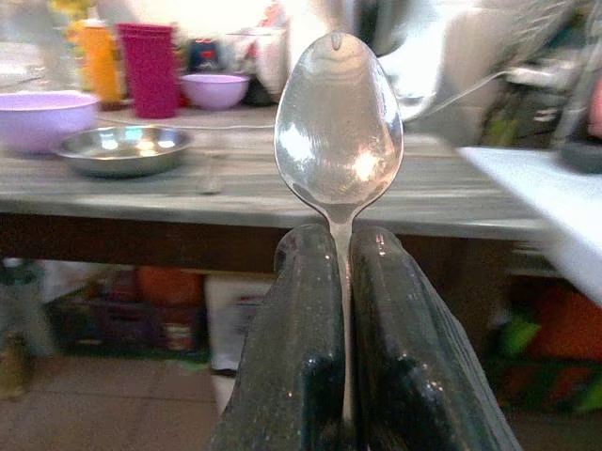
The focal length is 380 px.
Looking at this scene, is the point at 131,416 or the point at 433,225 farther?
the point at 131,416

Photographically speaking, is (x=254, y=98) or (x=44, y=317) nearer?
(x=254, y=98)

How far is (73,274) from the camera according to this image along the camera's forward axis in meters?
1.031

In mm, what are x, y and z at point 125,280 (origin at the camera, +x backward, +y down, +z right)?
(-1035, 166, -481)

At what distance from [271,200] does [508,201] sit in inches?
10.63

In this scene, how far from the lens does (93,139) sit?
50.3 centimetres

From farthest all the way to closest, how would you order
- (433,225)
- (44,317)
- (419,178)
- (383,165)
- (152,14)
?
(44,317) → (152,14) → (419,178) → (433,225) → (383,165)

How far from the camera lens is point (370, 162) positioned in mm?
118

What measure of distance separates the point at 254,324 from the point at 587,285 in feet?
1.197

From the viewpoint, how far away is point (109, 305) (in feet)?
3.438

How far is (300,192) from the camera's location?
11.8cm

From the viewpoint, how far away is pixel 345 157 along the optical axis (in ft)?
0.389

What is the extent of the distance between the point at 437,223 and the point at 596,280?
13.5cm

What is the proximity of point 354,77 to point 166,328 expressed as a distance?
1.100 metres

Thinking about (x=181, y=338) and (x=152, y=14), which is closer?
(x=152, y=14)

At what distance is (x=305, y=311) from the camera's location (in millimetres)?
62

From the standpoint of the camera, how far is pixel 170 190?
0.413 metres

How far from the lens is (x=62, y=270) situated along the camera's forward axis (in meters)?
1.017

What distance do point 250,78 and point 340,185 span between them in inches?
33.07

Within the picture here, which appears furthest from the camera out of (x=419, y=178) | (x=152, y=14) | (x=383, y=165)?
(x=152, y=14)

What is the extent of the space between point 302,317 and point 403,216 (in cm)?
33.5

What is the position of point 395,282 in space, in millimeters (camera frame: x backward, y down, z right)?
(-68, 11, 17)

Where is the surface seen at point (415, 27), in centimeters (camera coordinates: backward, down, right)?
(-74.8, -38.1, 22.5)
